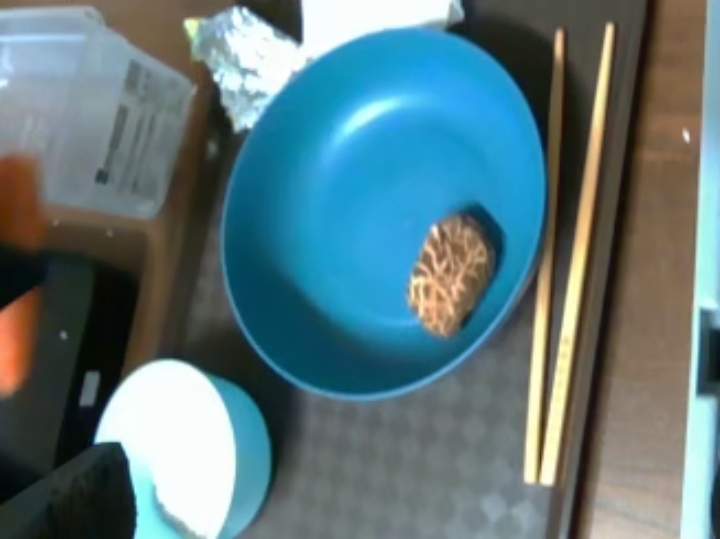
Prompt: Hmm, which would you say is smaller in real life, the brown food scrap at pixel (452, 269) or the bowl at pixel (388, 146)?
Response: The brown food scrap

Prompt: With respect to the brown food scrap at pixel (452, 269), what is the relative position of the bowl at pixel (388, 146) along the camera's left/right, up/down and forward/back axes? Measure in cm.
Response: Left 4 cm, up 7 cm, forward 6 cm

Prompt: How do I get the black tray at pixel (404, 537) to the location of the bowl at pixel (388, 146)? Answer in camera directions: left/right, up/down, forward/back. Measure in cm.
Response: Left 1 cm, up 22 cm, forward 5 cm

